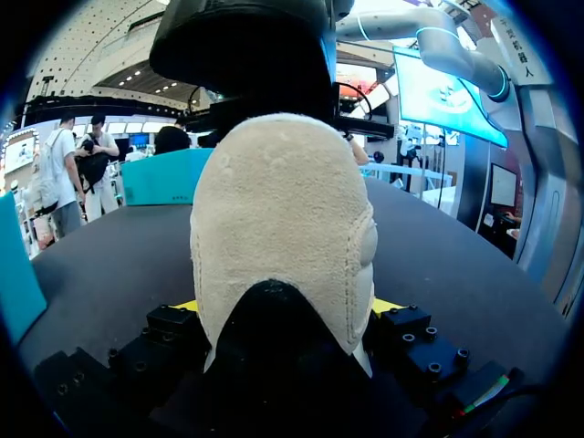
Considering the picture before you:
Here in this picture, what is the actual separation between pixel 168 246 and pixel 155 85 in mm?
7759

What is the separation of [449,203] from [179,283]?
2.118m

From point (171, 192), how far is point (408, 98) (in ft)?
4.943

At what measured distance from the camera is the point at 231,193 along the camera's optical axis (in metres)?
0.058

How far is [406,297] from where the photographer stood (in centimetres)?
14.2

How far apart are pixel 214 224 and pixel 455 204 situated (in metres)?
2.109

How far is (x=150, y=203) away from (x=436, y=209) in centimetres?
80.5

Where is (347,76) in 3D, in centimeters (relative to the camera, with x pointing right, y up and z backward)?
(183.7, 473.2, -466.2)

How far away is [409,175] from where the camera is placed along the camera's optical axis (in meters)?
2.675

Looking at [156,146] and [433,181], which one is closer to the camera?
[156,146]

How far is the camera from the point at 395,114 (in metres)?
4.185

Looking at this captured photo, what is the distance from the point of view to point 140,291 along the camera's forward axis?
14.0 cm

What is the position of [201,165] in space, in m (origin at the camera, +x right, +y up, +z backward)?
(-0.237, 0.155, -0.462)

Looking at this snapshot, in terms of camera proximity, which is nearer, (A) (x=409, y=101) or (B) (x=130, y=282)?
(B) (x=130, y=282)

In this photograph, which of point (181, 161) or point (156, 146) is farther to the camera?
point (156, 146)

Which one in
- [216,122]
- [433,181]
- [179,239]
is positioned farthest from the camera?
[433,181]

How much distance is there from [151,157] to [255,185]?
52.5cm

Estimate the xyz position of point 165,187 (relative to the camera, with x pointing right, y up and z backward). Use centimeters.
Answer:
(-33.0, 9.6, -43.0)

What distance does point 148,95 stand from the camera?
4.354 meters

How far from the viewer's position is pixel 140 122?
14.814ft

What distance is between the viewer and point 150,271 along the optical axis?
6.83 inches

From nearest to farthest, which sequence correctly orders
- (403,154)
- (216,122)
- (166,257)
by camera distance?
(216,122)
(166,257)
(403,154)

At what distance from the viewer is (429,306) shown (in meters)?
0.126
